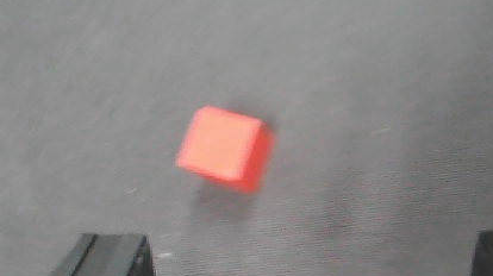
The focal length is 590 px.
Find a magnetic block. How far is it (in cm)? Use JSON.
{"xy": [226, 146], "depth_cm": 31.6}
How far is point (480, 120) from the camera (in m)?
0.329
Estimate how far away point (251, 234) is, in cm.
33.1
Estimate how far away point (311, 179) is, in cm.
33.6
